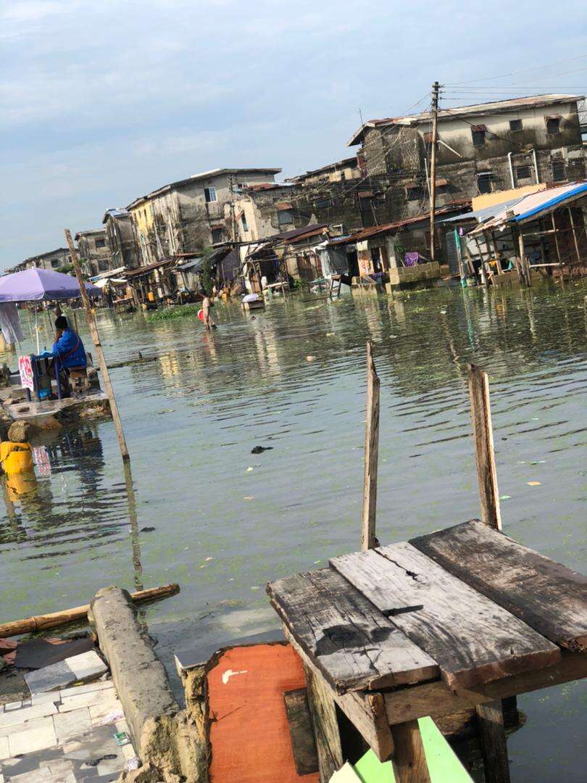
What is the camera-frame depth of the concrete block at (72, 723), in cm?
446.5
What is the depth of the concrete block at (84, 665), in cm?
526.6
